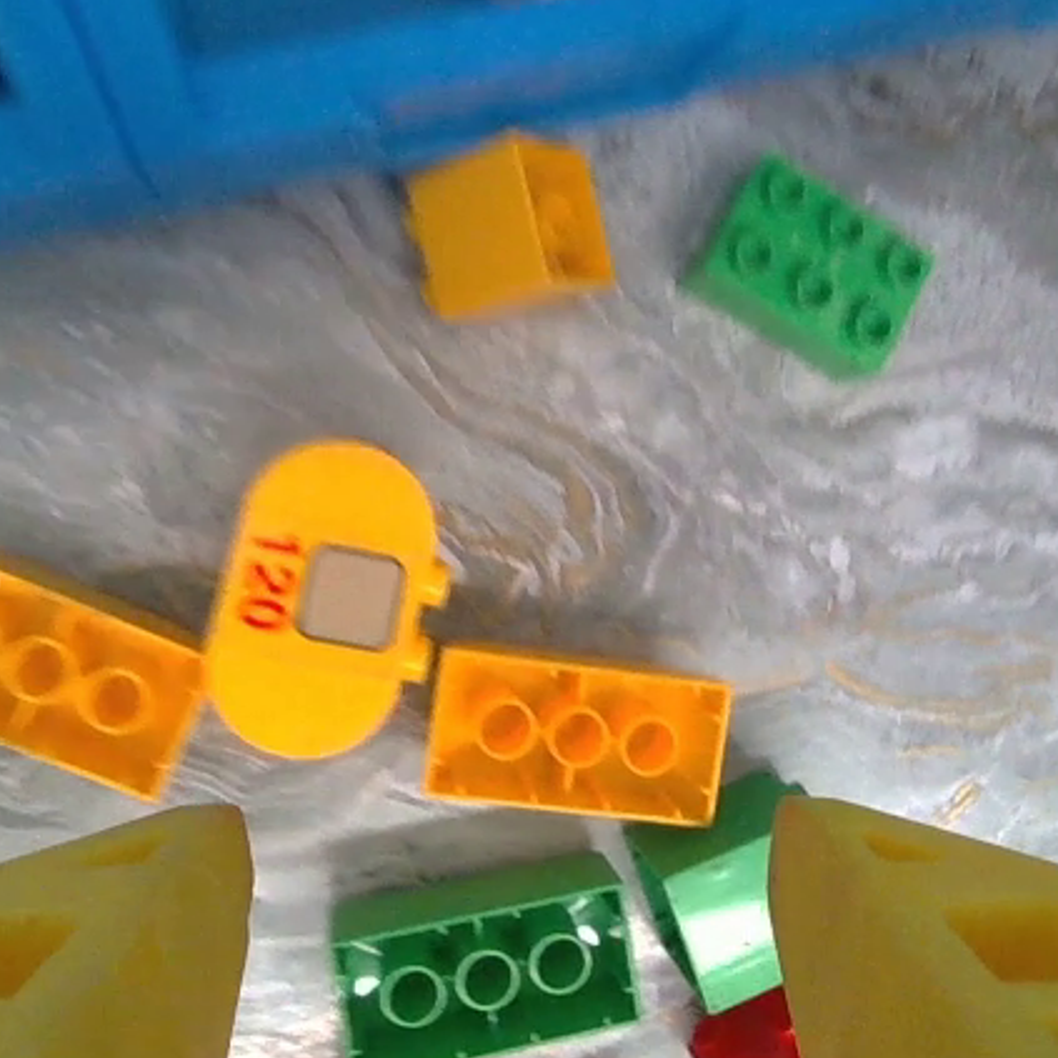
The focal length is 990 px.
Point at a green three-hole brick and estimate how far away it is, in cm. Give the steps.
Position in the image: (481, 976)
Edge pixels: (340, 995), (627, 940)
Size in the image = √((627 − 340)² + (995 − 940)²) = 292 px
Physical size ≈ 6.3 cm
Depth = focal length × physical size ÷ size in the image = 990 × 6.3 ÷ 292 = 21.4 cm
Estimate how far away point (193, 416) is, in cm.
22.0
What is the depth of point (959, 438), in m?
0.246
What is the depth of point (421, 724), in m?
0.227
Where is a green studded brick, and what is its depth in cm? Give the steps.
Position in the image: (811, 261)
Edge pixels: (721, 215), (903, 325)
Size in the image = √((903 − 721)² + (325 − 215)²) = 213 px
Physical size ≈ 4.9 cm
Depth = focal length × physical size ÷ size in the image = 990 × 4.9 ÷ 213 = 22.8 cm
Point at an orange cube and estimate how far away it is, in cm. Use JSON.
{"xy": [511, 226], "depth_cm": 20.2}
